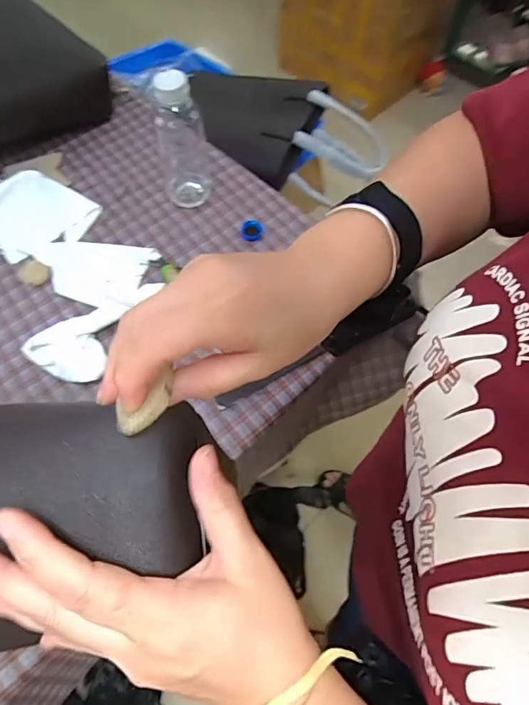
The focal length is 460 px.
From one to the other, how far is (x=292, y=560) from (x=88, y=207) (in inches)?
35.33

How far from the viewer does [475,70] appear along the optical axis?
196.4 cm

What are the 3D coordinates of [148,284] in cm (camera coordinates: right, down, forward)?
(-15.6, -9.3, 59.1)

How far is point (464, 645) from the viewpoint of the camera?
17.9cm

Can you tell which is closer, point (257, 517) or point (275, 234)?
point (275, 234)

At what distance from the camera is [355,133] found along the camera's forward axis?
42.01 inches

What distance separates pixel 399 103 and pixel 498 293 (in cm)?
208.7

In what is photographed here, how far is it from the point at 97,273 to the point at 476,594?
56.2 centimetres

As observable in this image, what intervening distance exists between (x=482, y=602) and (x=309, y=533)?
1.03 meters

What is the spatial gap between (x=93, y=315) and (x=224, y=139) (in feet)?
1.97

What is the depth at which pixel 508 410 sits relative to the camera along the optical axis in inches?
7.65

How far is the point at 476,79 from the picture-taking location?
6.515 ft

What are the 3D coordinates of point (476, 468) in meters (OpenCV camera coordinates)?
(0.088, 0.047, 0.201)

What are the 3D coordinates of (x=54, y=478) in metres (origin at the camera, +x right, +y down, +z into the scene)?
(-0.095, 0.055, 0.205)

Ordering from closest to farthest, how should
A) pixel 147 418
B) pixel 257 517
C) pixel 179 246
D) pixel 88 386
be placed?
pixel 147 418 < pixel 88 386 < pixel 179 246 < pixel 257 517

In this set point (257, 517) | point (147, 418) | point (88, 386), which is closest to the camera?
point (147, 418)

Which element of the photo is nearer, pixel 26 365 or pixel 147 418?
pixel 147 418

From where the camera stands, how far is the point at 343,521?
1.19m

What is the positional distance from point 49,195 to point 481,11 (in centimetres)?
247.1

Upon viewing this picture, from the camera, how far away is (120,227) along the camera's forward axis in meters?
0.65

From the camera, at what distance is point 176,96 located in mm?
510

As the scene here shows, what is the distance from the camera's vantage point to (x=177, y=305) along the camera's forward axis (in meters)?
0.20
